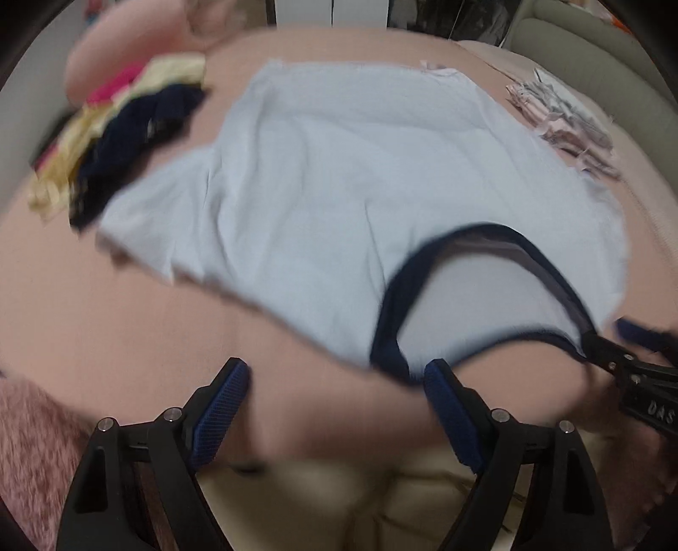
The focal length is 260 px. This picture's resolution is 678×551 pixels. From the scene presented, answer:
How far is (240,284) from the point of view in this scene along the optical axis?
134mm

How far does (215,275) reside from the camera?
13.4 centimetres

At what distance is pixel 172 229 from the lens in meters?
0.15

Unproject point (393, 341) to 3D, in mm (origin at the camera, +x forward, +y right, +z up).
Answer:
(125, 27, -25)

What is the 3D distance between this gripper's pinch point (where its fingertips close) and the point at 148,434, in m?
0.10

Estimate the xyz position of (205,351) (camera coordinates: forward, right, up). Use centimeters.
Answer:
(12.7, -7.2, -3.4)

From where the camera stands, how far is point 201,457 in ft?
0.20

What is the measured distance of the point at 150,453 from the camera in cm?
4.6

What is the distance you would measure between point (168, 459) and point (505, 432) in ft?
0.31

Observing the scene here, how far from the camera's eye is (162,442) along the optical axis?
5.2 cm

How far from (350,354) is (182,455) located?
8.7cm

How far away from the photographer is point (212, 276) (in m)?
0.14

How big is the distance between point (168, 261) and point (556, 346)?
0.27 metres

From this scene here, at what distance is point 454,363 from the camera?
13.1 cm

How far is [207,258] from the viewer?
136 mm

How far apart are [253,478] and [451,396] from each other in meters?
0.10

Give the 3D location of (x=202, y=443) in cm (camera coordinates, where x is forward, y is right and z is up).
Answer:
(6.3, -4.2, -4.8)

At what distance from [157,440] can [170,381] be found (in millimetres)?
78

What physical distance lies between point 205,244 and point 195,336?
5.4cm
